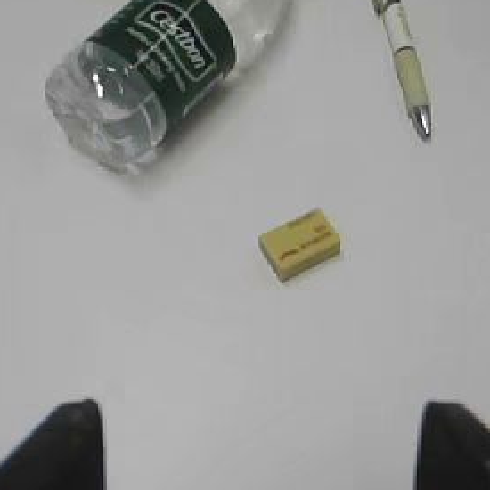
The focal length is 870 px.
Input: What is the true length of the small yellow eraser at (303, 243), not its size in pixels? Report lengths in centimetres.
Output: 3.3
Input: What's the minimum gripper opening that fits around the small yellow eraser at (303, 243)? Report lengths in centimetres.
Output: 2.2
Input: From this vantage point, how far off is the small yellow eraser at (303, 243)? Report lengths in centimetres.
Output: 39.2
